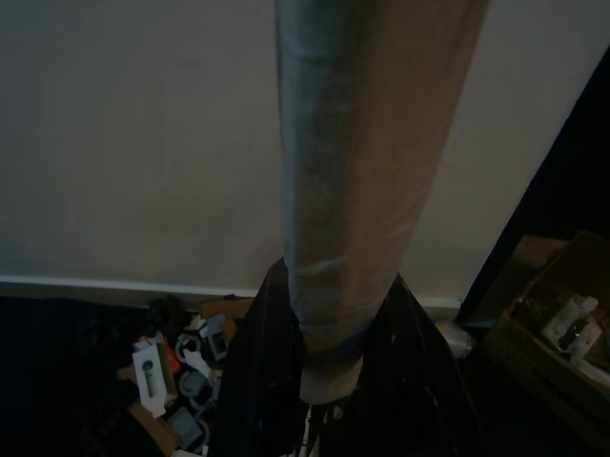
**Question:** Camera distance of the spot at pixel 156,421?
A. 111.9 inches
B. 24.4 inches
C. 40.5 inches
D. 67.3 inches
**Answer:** B

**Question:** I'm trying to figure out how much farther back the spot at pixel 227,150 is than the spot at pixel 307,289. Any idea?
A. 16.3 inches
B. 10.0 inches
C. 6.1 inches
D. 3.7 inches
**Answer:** A

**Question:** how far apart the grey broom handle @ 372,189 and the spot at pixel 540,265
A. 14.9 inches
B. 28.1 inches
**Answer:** B

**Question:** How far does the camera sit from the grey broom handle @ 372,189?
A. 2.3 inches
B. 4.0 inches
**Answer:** A

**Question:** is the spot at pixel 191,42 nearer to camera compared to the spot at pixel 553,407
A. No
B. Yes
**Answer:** B

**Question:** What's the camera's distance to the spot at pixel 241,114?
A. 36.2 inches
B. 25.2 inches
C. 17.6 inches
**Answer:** C

